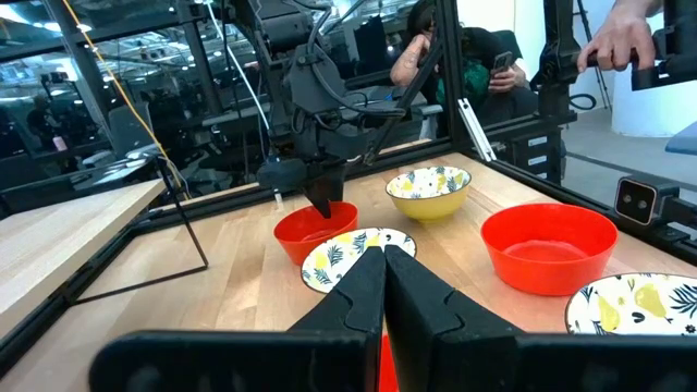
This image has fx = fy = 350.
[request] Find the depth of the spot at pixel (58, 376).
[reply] 0.37 meters
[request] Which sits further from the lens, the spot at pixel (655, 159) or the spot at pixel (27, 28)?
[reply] the spot at pixel (27, 28)
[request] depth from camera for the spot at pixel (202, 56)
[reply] 2.16 meters
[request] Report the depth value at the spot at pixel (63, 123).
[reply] 3.14 meters
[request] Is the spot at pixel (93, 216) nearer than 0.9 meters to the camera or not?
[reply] yes
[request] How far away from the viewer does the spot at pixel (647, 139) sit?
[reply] 2.83 meters
